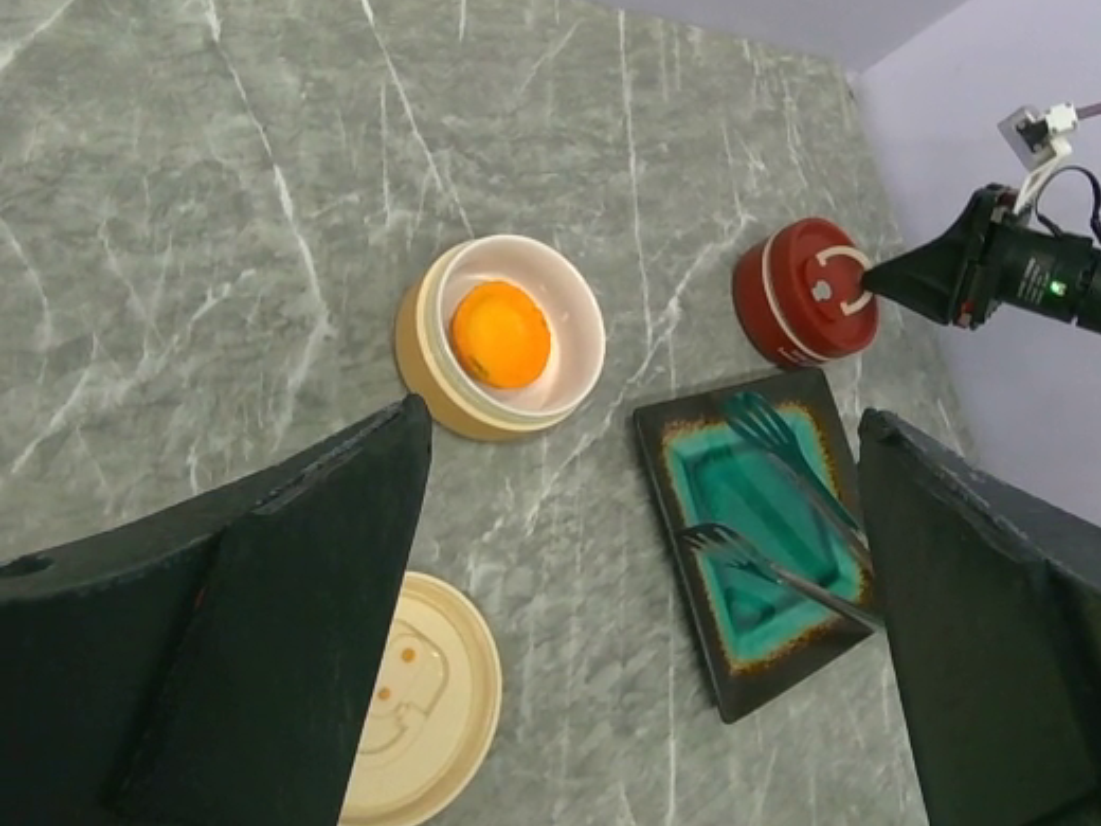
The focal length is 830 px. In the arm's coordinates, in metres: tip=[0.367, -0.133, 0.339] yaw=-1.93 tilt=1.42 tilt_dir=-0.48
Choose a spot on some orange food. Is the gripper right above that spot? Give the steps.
Orange food: pixel (500, 331)
Spot straight below the gripper: (204, 625)
Offset right in the image ≈ 0.104 m
Offset up in the image ≈ 0.168 m
Image right, in the arm's axes = (cos(yaw), sin(yaw)) = (cos(-1.93), sin(-1.93)) = (-0.352, -0.936)
Image up, in the arm's axes = (-sin(yaw), cos(yaw)) = (0.936, -0.352)
Move = offset right · image right + offset up · image up = 0.104 · (-0.352, -0.936) + 0.168 · (0.936, -0.352) = (0.121, -0.156) m
Target = tip + move = (0.367, -0.133) + (0.121, -0.156) = (0.488, -0.289) m
Length of the move = √(0.121² + (-0.156)²) = 0.197 m
Lined up (within 0.02 m)? 0.197 ≥ 0.02, so no
